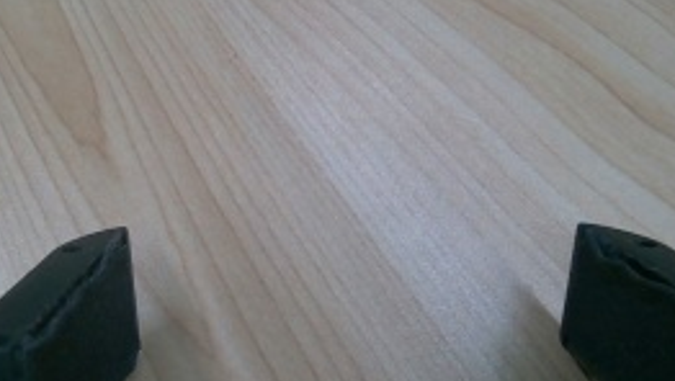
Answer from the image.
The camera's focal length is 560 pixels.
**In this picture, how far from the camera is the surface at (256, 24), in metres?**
~0.142 m

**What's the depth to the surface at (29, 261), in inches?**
~4.1 in

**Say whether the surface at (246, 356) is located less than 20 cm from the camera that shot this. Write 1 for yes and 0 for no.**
1

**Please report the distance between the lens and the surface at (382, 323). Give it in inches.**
~4.0 in

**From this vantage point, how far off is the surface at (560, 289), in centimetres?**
~10.8 cm

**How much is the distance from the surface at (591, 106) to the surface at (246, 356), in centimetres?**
~9.5 cm

